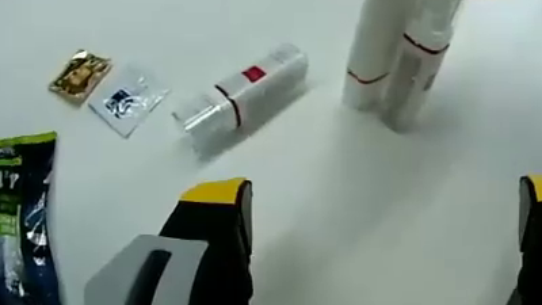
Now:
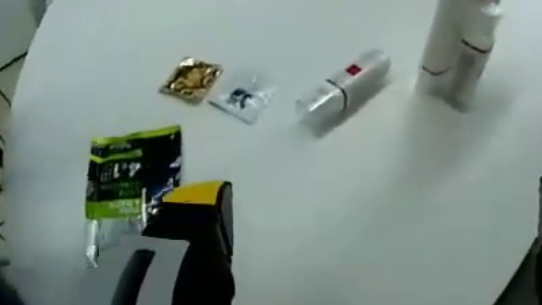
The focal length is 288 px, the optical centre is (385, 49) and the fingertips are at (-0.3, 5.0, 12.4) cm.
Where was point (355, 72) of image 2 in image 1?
[256, 77]
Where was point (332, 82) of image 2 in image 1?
[223, 91]
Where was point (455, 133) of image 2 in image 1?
[392, 161]
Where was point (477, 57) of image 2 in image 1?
[425, 60]
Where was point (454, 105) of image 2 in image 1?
[392, 123]
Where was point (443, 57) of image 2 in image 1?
[378, 59]
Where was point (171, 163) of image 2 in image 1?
[44, 178]
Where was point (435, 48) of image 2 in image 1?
[366, 45]
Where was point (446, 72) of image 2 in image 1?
[381, 80]
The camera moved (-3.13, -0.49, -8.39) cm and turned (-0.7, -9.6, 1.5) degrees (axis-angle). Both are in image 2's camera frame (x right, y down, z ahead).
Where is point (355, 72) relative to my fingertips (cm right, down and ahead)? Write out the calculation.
Same point in image 1: (256, 77)
Lens distortion: too large to triangulate
Estimated depth ≈ 29.6 cm
Right of the camera = (x - centre x) × depth / focal length = (355 - 385) × 29.6 / 288 = -3.1 cm
Down from the camera = (y - centre y) × depth / focal length = (72 - 49) × 29.6 / 288 = 2.4 cm
Offset = (right, down, depth) - fingertips = (-3.1, 2.4, 29.6) - (-0.3, 5.0, 12.4) = (-2.8, -2.6, 17.2) cm
Is that point where the fingertips would close? no
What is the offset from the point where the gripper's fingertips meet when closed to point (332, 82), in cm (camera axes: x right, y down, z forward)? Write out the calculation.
Same point in image 1: (223, 91)
Lens distortion: too large to triangulate
Estimated depth ≈ 27.8 cm
Right of the camera = (x - centre x) × depth / focal length = (332 - 385) × 27.8 / 288 = -5.1 cm
Down from the camera = (y - centre y) × depth / focal length = (82 - 49) × 27.8 / 288 = 3.2 cm
Offset = (right, down, depth) - fingertips = (-5.1, 3.2, 27.8) - (-0.3, 5.0, 12.4) = (-4.8, -1.8, 15.4) cm
Is that point where the fingertips would close? no
